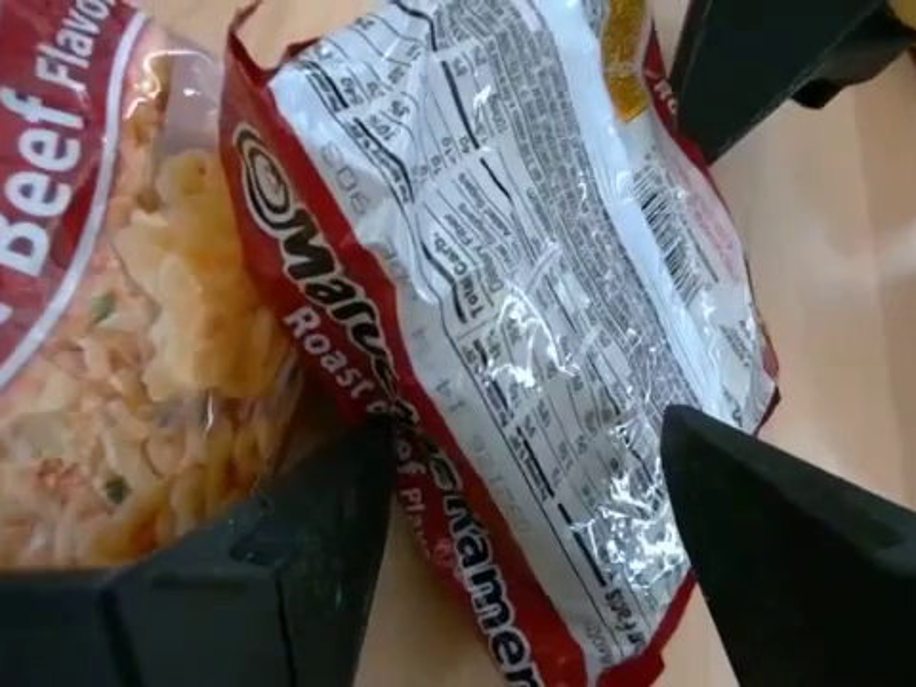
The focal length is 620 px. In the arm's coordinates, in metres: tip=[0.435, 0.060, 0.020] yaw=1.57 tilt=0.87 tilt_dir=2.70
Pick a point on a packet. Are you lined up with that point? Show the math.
Packet: at (499, 268)
Going straight down, the gripper lands at: (516, 450)
Offset right in the picture ≈ -0.017 m
Offset up in the picture ≈ 0.019 m
Picture right, in the arm's axes = (cos(yaw), sin(yaw)) = (cos(1.57), sin(1.57)) = (0.001, 1.000)
Picture up, in the arm's axes = (-sin(yaw), cos(yaw)) = (-1.000, 0.001)
Move = offset right × picture right + offset up × picture up = -0.017 × (0.001, 1.000) + 0.019 × (-1.000, 0.001) = (-0.019, -0.017) m
New position = tip + move = (0.435, 0.060) + (-0.019, -0.017) = (0.416, 0.043) m
Length of the move = √((-0.019)² + (-0.017)²) = 0.025 m
Lined up (within 0.02 m)? 0.025 ≥ 0.02, so no
